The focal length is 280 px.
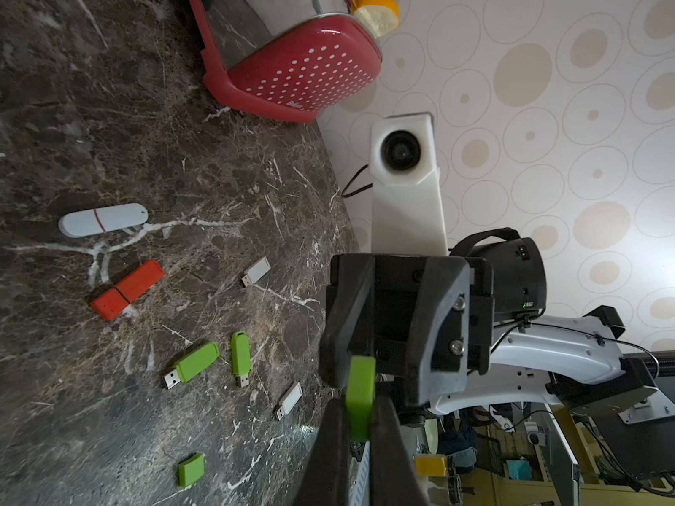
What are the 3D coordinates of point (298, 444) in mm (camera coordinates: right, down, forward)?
(-51, 243, 389)

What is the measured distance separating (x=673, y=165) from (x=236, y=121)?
82.2cm

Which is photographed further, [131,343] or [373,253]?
[131,343]

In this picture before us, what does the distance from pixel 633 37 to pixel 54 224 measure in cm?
86.0

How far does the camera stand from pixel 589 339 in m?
0.31

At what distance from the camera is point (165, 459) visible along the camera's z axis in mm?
245

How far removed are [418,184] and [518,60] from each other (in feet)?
1.97

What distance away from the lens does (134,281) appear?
244 mm

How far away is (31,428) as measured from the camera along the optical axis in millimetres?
184

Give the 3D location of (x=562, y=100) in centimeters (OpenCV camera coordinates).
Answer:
(45.8, -29.0, 54.6)

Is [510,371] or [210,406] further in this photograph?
[510,371]

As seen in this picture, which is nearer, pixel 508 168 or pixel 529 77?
pixel 529 77

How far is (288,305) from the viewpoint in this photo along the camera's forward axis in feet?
1.41

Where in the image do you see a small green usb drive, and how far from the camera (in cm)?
(360, 392), 8.7 cm

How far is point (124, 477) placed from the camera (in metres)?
0.22

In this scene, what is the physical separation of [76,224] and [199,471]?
0.706 ft

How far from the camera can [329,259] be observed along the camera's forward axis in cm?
57.6

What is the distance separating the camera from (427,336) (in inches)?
4.01
